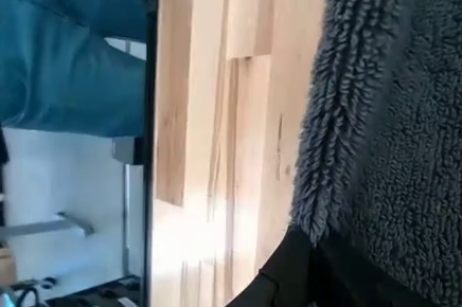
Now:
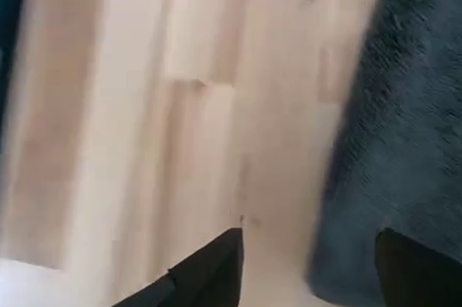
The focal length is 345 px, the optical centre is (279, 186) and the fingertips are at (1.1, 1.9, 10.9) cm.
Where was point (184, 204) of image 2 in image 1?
[243, 158]
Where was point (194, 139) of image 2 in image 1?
[246, 104]
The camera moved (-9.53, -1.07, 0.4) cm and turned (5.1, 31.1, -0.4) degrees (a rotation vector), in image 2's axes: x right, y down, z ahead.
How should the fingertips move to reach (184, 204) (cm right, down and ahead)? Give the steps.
In image 1: (243, 158)
Lens distortion: small
With the camera's turn undone = (243, 158) rotated by (-5.1, -31.1, 0.4) degrees = (19, 185)
Shift in x = 19 − 184 = -165 px
Pixels from centre = 19 − 279 = -260 px
Depth = (focal length × move right − pixels from centre × move ahead) ÷ shift = (345 × (-9.53) − (-260) × 0.4) ÷ (-165) = (-3287.85 − (-104)) ÷ (-165) = -3183.85 ÷ (-165) = 19.3 cm
Right of the camera = (x − centre x) × depth ÷ focal length = (184 − 279) × 19.3 ÷ 345 = -5.3 cm
Down from the camera = (y − centre y) × depth ÷ focal length = (204 − 186) × 19.3 ÷ 345 = 1.0 cm
From the fingertips = (right, down, depth) − fingertips = (-5.3, 1.0, 19.3) − (1.1, 1.9, 10.9) = (-6.4, -0.9, 8.4) cm
If I closed now, would that point be between the fingertips? no
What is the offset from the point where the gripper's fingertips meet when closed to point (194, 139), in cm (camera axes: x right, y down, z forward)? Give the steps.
In image 1: (246, 104)
Lens distortion: small
With the camera's turn undone = (246, 104) rotated by (-5.1, -31.1, 0.4) degrees = (27, 120)
Shift in x = 27 − 194 = -167 px
Pixels from centre = 27 − 279 = -252 px
Depth = (focal length × move right − pixels from centre × move ahead) ÷ shift = (345 × (-9.53) − (-252) × 0.4) ÷ (-167) = (-3287.85 − (-100.8)) ÷ (-167) = -3187.05 ÷ (-167) = 19.1 cm
Right of the camera = (x − centre x) × depth ÷ focal length = (194 − 279) × 19.1 ÷ 345 = -4.7 cm
Down from the camera = (y − centre y) × depth ÷ focal length = (139 − 186) × 19.1 ÷ 345 = -2.6 cm
From the fingertips = (right, down, depth) − fingertips = (-4.7, -2.6, 19.1) − (1.1, 1.9, 10.9) = (-5.8, -4.5, 8.2) cm
If I closed now, would that point be between the fingertips? no
